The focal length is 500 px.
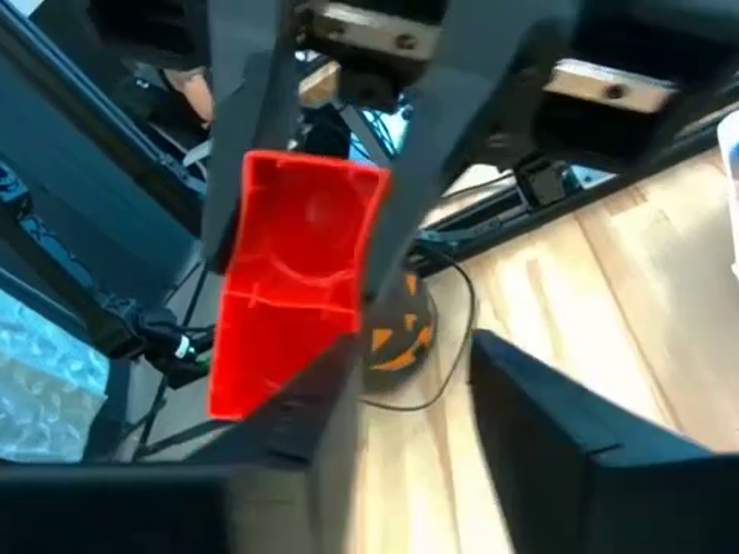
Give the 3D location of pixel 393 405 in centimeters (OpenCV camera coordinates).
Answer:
(2.5, 13.6, 53.4)

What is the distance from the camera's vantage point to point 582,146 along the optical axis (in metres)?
0.159

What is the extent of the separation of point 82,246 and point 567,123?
3.220 m

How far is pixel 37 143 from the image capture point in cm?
281.0

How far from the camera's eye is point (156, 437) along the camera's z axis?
92.24 inches

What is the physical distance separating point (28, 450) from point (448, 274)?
216.5 centimetres

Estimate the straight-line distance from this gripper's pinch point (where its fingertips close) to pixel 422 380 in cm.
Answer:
43.7

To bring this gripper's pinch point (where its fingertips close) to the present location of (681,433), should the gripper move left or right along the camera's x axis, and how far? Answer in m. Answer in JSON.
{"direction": "right", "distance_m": 0.217}

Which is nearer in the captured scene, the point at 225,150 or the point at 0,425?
the point at 225,150

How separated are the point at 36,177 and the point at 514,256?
9.807 ft

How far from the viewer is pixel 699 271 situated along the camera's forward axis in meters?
0.436

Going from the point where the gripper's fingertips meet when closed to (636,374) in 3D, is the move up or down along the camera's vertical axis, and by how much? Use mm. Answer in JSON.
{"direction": "down", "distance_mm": 63}

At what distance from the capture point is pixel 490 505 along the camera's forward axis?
1.347 feet

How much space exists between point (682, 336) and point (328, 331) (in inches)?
15.68

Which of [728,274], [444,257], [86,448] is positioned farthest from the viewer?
[86,448]

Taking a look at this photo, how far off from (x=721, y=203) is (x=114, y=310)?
754 millimetres

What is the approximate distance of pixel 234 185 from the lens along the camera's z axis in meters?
0.112

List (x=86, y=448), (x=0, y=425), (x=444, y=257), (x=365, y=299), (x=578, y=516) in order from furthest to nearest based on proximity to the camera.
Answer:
(x=86, y=448)
(x=0, y=425)
(x=444, y=257)
(x=365, y=299)
(x=578, y=516)

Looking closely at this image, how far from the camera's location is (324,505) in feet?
0.217

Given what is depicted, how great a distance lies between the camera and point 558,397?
2.88 inches

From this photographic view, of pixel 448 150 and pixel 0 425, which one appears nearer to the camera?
pixel 448 150

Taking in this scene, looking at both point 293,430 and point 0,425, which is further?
point 0,425

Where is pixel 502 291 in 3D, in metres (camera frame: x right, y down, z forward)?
(0.147, 0.016, 0.553)

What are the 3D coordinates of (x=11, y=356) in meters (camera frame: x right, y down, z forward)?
(-1.587, 0.351, 2.230)

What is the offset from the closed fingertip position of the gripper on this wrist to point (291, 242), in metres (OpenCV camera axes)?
(-0.030, -0.026, 0.009)

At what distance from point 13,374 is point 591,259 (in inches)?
97.50

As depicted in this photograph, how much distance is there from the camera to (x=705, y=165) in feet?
1.653
